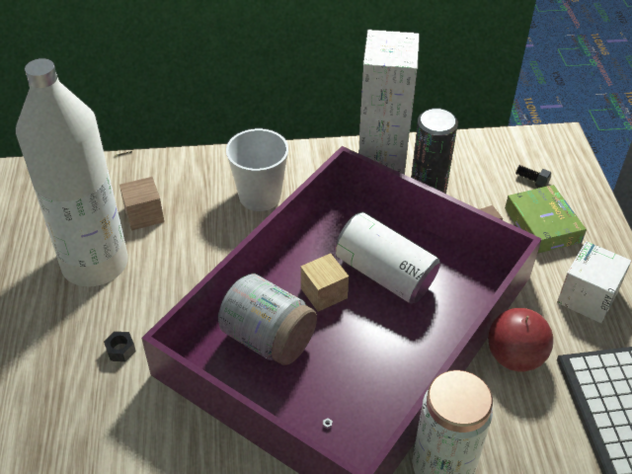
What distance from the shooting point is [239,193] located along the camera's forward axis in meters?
1.17

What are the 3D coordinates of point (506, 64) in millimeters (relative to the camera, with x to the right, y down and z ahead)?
(360, -326, 1596)

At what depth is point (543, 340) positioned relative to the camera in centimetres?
96.1

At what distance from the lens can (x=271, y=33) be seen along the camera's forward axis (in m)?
1.49

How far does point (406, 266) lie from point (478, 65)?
697mm

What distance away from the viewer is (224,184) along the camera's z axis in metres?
1.22

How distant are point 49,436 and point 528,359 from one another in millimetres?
546

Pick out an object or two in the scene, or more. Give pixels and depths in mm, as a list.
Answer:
- box (593,281): 1020 mm
- nut (118,340): 1021 mm

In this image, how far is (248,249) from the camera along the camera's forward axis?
3.439 ft

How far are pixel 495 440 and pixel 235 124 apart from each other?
2.952ft

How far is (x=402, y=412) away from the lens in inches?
37.83

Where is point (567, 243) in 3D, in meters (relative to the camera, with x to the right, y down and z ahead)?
(0.338, 0.009, 1.134)

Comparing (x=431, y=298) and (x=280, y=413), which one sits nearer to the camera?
(x=280, y=413)

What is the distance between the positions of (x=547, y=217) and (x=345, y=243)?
0.29 metres

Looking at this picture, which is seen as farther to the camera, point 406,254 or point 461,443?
point 406,254

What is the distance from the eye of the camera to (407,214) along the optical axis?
116.0 cm

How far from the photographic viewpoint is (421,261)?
1.03 meters

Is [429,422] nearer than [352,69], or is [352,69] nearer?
[429,422]
